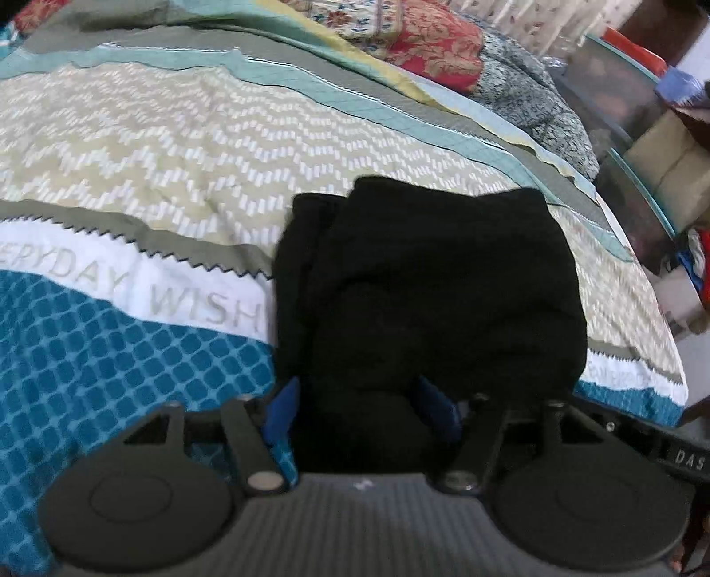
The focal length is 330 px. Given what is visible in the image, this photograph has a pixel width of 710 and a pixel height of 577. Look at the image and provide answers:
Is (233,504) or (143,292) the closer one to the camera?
(233,504)

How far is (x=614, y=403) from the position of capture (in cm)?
26.5

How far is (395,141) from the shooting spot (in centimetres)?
36.1

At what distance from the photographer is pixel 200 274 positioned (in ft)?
0.55

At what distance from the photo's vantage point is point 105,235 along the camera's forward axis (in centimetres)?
14.6

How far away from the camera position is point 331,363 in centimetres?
14.3

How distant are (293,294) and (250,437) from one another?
0.10 m

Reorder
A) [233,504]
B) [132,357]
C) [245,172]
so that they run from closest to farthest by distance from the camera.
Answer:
[233,504], [132,357], [245,172]

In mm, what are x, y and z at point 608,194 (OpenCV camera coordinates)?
(785, -350, 801)

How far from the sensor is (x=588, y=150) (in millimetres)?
726

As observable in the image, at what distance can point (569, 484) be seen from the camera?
0.168 ft

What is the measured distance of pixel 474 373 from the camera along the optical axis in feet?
0.50

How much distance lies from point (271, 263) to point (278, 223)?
4.0 centimetres

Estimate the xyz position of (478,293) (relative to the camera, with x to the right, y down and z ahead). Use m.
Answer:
(0.057, -0.005, 0.158)

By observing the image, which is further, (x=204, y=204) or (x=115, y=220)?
(x=204, y=204)

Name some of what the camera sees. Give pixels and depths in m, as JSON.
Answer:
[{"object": "pants", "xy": [426, 284], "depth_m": 0.162}, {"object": "patterned bedspread", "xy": [178, 147], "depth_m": 0.201}]

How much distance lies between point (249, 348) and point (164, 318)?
0.05 m

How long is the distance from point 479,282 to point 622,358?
12.78 inches
